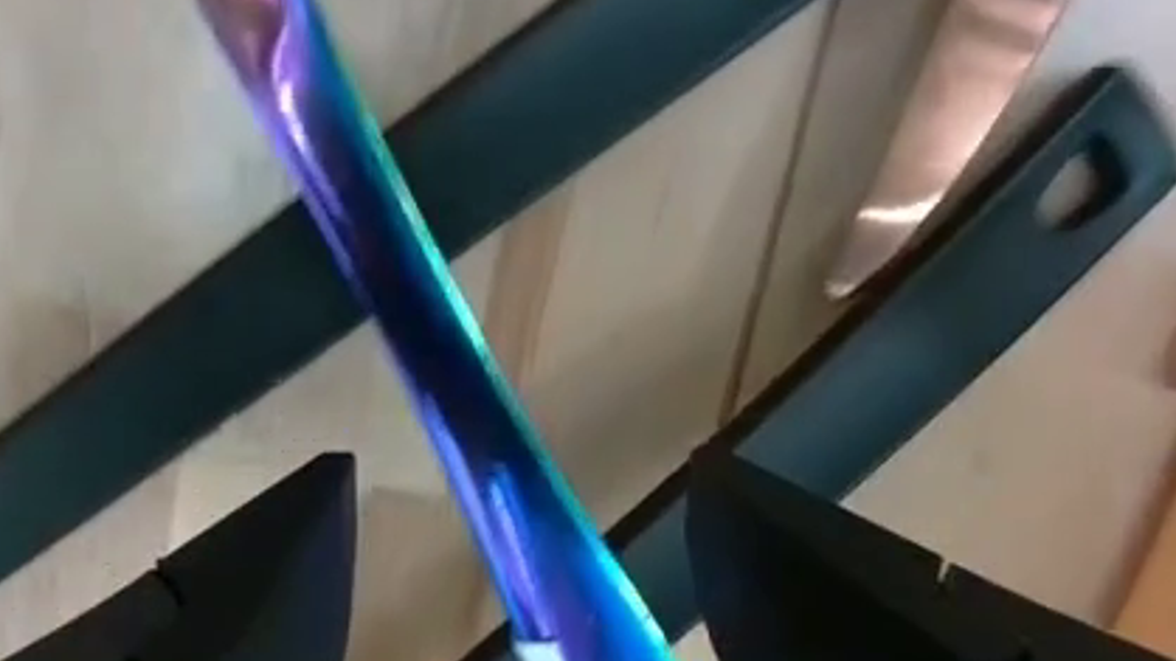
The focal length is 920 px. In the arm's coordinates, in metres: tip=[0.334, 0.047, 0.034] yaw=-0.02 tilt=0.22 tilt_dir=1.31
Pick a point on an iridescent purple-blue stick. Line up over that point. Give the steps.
Iridescent purple-blue stick: pixel (403, 336)
Where the gripper would land: (515, 446)
Error right in the image ≈ -0.016 m
Error up in the image ≈ 0.017 m
Image right, in the arm's axes = (cos(yaw), sin(yaw)) = (cos(-0.02), sin(-0.02)) = (1.000, -0.020)
Image up, in the arm's axes = (-sin(yaw), cos(yaw)) = (0.020, 1.000)
Move = error right × image right + error up × image up = -0.016 × (1.000, -0.020) + 0.017 × (0.020, 1.000) = (-0.016, 0.017) m
Target = tip + move = (0.334, 0.047) + (-0.016, 0.017) = (0.318, 0.064) m
Distance to move = √((-0.016)² + 0.017²) = 0.023 m
Lined up already (within 0.02 m)? 0.023 ≥ 0.02, so no
